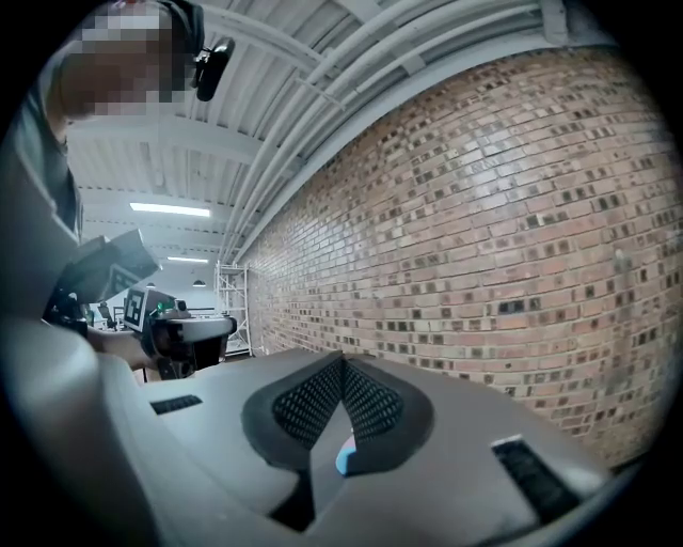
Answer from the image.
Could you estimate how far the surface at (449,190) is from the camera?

620 mm.

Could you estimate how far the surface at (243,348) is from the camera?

2809 mm.

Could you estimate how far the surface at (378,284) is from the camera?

886 mm.

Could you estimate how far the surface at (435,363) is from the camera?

614 mm.

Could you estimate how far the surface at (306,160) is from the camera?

1765 mm.

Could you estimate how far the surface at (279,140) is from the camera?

1465 mm.

